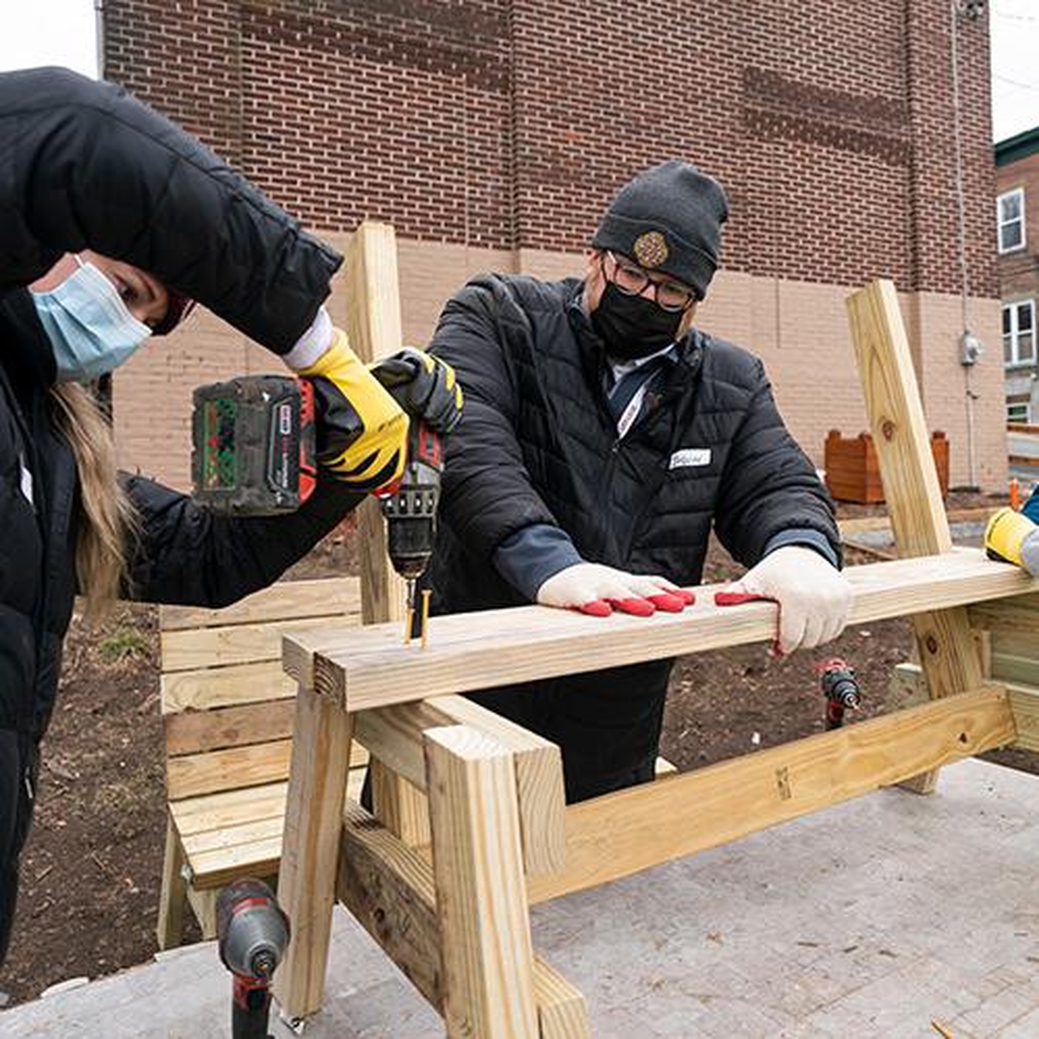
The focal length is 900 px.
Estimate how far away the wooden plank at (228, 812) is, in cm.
299.0
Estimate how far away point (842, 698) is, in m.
3.02
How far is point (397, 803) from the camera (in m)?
1.94
